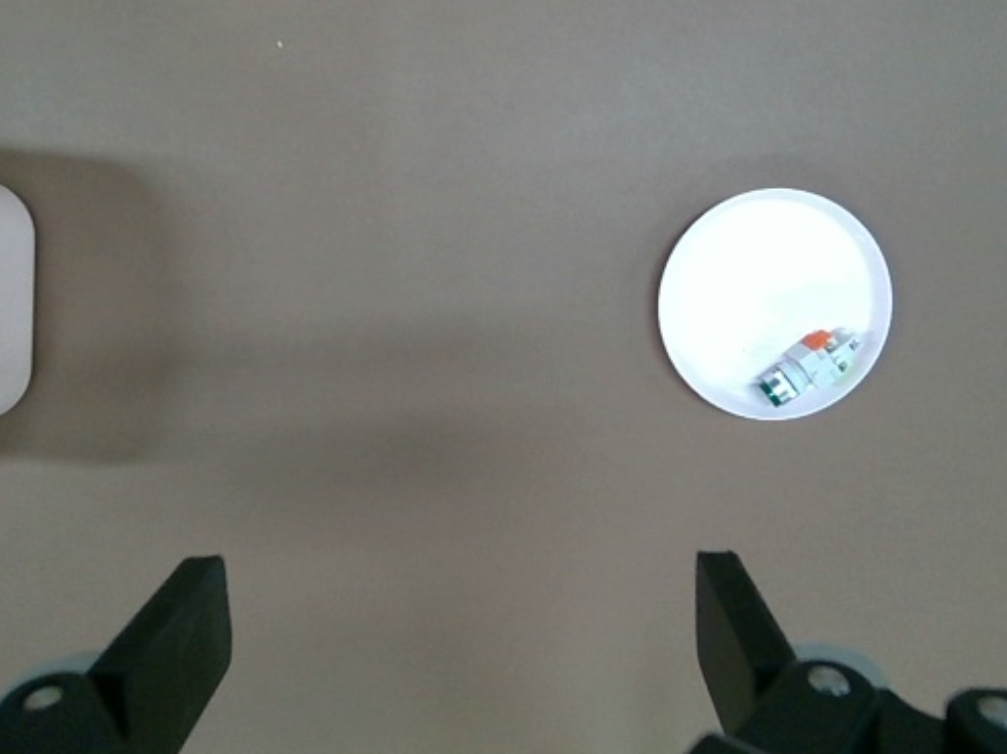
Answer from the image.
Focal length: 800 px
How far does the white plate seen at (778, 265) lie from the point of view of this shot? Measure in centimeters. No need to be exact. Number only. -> 63
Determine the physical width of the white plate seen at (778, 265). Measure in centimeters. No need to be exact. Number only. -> 18
